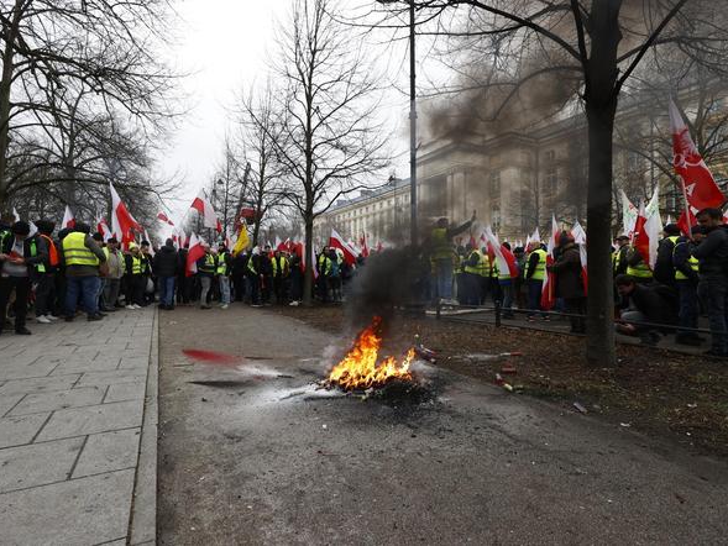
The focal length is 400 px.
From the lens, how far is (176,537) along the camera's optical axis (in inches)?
80.8

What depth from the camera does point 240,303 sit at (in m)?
15.4

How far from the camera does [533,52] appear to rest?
6.77 metres

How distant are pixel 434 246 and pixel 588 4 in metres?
4.37

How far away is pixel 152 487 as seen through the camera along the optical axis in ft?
7.87

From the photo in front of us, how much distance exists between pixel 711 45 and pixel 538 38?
222 centimetres

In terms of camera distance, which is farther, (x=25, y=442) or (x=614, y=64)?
(x=614, y=64)

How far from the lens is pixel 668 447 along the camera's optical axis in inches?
131

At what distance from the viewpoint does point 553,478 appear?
2.76 metres

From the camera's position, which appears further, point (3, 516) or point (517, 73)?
point (517, 73)

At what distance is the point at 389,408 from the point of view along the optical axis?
404 centimetres

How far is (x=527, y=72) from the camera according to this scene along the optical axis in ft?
21.9

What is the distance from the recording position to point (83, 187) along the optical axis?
1435 centimetres

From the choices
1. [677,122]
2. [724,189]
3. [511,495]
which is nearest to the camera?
[511,495]

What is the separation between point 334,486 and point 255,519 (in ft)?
1.80

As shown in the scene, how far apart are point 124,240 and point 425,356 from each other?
30.2 feet

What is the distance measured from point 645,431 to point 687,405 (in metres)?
1.00

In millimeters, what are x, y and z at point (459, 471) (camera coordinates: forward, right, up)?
(2810, 651, -1370)

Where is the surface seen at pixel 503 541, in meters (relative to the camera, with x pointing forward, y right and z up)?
(2.12, 0.72, -1.40)

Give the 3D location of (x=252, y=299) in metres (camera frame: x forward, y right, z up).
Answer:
(14.81, -4.16, -0.99)

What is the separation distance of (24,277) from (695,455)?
390 inches

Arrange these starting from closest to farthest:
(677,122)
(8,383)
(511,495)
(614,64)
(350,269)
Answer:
1. (511,495)
2. (8,383)
3. (614,64)
4. (677,122)
5. (350,269)

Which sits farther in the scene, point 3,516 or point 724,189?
point 724,189
